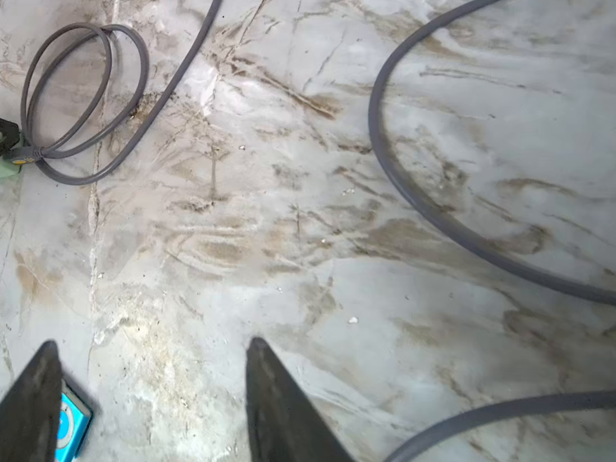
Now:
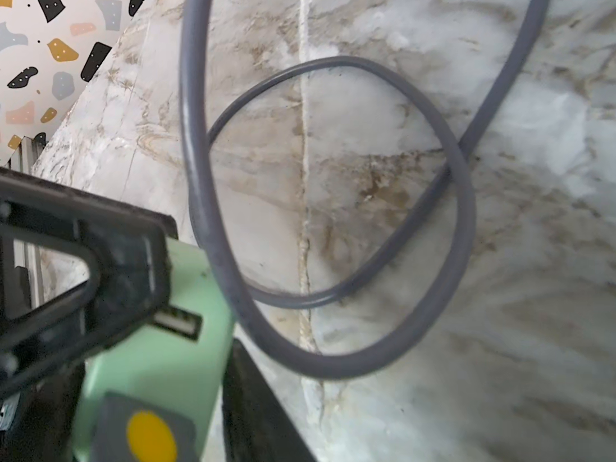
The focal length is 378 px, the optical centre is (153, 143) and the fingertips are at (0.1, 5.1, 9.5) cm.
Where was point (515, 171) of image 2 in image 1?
[189, 103]
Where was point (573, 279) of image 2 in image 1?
[195, 152]
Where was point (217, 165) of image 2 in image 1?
[55, 96]
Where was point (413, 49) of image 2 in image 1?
[165, 32]
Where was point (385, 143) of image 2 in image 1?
[144, 86]
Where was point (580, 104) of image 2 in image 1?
[216, 73]
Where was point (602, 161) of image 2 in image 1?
[216, 100]
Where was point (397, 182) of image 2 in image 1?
[145, 108]
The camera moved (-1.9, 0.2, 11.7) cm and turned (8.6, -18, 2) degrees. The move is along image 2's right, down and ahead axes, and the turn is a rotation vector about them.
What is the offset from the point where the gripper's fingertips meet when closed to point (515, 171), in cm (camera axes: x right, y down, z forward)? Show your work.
In image 1: (189, 103)
Lens distortion: small
Without the rotation = (189, 103) rotated by (-8.6, 18, -2) degrees = (316, 156)
Disparity in x = 316 - 515 = -199 px
Pixels from centre = 316 - 153 = 163 px
Depth = (focal length × move right - pixels from centre × move ahead) / disparity = (378 × (-1.9) - 163 × 11.7) / (-199) = (-718.2 - 1907.1) / (-199) = -2625.3 / (-199) = 13.2 cm
Right of the camera = (x - centre x) × depth / focal length = (515 - 153) × 13.2 / 378 = 12.6 cm
Down from the camera = (y - centre y) × depth / focal length = (171 - 143) × 13.2 / 378 = 1.0 cm
Offset = (right, down, depth) - fingertips = (12.6, 1.0, 13.2) - (0.1, 5.1, 9.5) = (12.5, -4.1, 3.7) cm
Between the fingers? no
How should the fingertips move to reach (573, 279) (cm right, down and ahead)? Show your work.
In image 1: (195, 152)
Lens distortion: small
Without the rotation = (195, 152) rotated by (-8.6, 18, -2) degrees = (327, 209)
Disparity in x = 327 - 573 = -246 px
Pixels from centre = 327 - 153 = 174 px
Depth = (focal length × move right - pixels from centre × move ahead) / disparity = (378 × (-1.9) - 174 × 11.7) / (-246) = (-718.2 - 2035.8) / (-246) = -2754 / (-246) = 11.2 cm
Right of the camera ≈ 12.5 cm
Down from the camera ≈ 3.8 cm
Offset = (right, down, depth) - fingertips = (12.5, 3.8, 11.2) - (0.1, 5.1, 9.5) = (12.4, -1.3, 1.7) cm
Between the fingers? no
